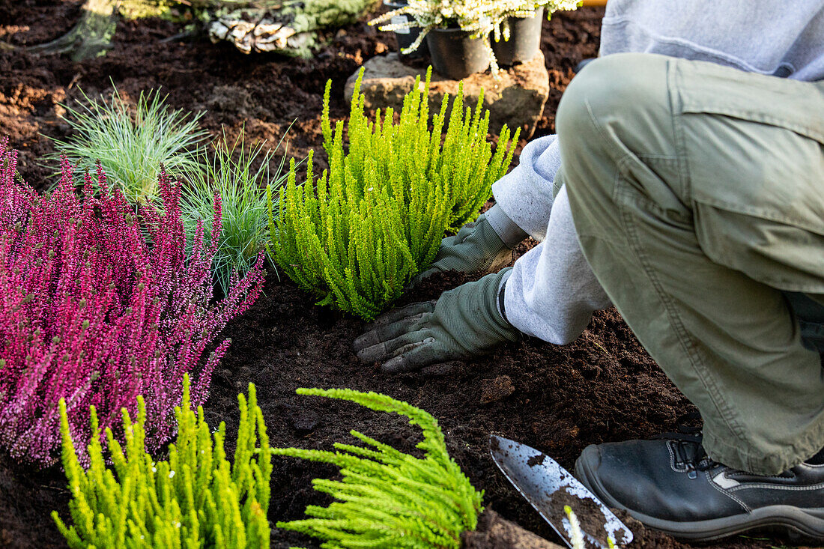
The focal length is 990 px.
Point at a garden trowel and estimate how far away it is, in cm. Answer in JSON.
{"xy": [557, 496], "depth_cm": 101.0}
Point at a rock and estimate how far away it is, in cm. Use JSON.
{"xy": [497, 95], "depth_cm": 178.9}
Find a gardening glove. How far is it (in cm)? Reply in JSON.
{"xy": [440, 328], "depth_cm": 122.2}
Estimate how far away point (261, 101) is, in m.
1.871
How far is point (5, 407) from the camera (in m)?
0.951
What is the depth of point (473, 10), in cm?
171.2
